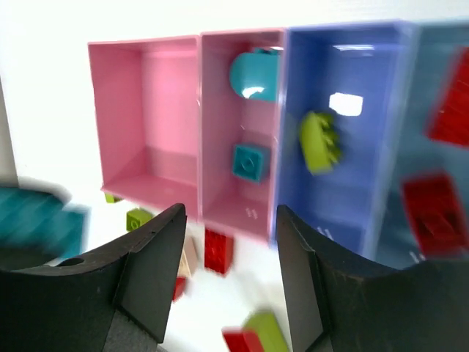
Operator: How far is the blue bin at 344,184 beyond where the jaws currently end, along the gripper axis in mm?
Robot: 86 mm
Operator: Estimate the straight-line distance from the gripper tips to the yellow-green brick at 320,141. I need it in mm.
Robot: 127 mm
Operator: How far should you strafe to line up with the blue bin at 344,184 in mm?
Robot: right: 103 mm
